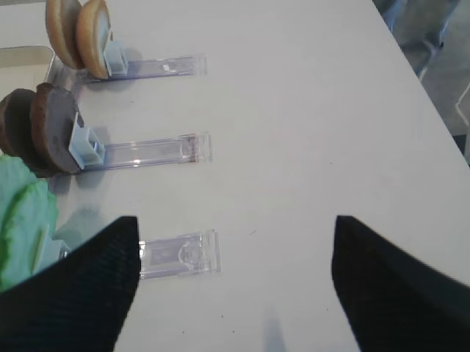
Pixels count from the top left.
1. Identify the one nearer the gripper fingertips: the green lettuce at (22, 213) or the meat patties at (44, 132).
The green lettuce.
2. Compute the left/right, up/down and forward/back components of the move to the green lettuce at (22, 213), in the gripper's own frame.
14.4 cm to the left, 5.2 cm down, 11.2 cm forward.
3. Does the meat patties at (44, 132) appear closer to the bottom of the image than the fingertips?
No.
